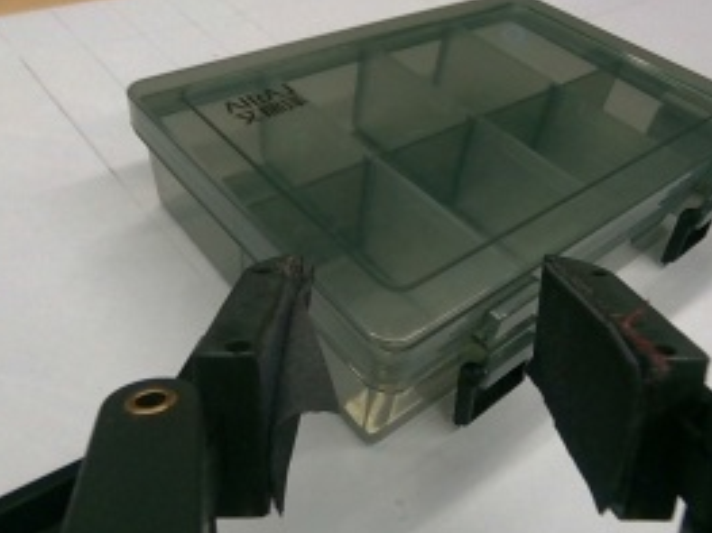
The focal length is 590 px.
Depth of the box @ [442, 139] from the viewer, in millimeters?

207 millimeters

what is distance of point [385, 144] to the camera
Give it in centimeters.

19.8 centimeters

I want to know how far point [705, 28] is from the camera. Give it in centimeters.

42.0 centimeters

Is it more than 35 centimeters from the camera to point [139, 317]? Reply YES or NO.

NO

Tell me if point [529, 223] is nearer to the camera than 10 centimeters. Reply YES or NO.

NO

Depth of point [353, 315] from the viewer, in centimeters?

13.3 centimeters

